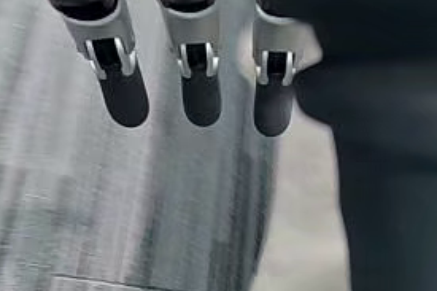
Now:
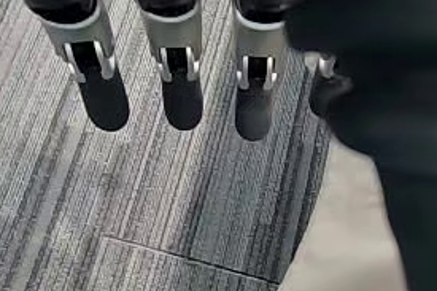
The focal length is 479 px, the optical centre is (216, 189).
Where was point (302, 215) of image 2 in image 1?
[258, 228]
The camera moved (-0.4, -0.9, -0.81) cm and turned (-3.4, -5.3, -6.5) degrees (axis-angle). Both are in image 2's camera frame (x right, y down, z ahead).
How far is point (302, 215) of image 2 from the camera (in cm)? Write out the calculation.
Same point in image 1: (258, 228)
Lens distortion: small
Without the rotation = (258, 228) rotated by (3.4, 5.3, 6.5) degrees = (300, 207)
Parallax in y = 207 − 215 = -8 px, too small to triangulate
Depth ≈ 60.7 cm
